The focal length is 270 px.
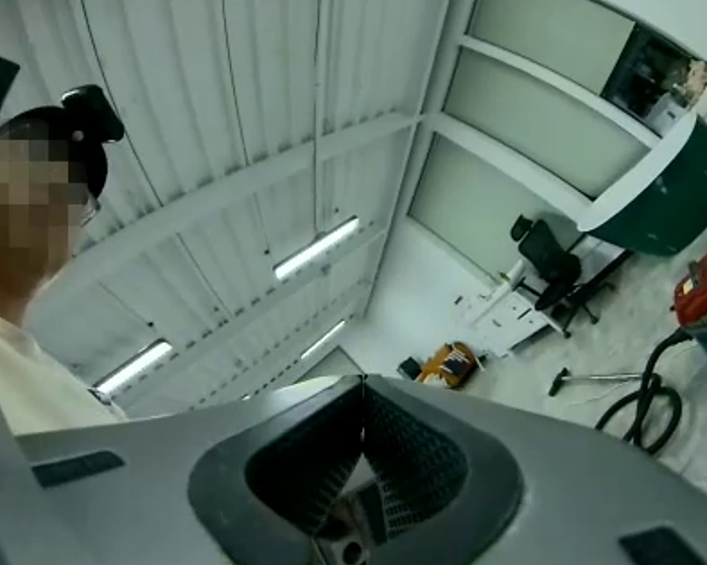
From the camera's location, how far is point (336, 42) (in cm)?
158.5

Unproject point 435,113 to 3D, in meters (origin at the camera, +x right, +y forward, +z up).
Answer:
(0.946, 2.683, 1.922)

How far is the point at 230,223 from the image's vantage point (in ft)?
7.249

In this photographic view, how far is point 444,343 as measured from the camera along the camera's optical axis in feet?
17.252

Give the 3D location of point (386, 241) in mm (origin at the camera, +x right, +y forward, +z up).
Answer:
(595, 4789, 732)

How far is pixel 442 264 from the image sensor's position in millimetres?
4078

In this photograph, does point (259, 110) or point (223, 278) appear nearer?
point (259, 110)

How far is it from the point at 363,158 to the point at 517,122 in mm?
1714

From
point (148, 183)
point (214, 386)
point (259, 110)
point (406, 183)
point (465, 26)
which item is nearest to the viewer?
point (148, 183)

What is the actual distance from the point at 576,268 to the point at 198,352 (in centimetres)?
421.8

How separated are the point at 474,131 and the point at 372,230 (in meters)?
2.121

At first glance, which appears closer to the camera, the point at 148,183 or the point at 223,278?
the point at 148,183

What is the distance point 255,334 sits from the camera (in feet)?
13.225

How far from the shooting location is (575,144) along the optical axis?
1.916m

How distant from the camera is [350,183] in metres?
3.065

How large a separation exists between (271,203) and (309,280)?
4.439 ft

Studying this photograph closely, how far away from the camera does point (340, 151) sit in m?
2.290

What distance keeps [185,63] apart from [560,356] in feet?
11.824

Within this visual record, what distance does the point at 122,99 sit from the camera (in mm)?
996

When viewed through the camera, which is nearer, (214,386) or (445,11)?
(445,11)

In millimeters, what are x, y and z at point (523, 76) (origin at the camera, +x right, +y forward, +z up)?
(1602, 1847, 1885)

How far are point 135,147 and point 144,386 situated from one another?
2.770m

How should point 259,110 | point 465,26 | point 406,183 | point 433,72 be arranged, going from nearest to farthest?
1. point 259,110
2. point 465,26
3. point 433,72
4. point 406,183
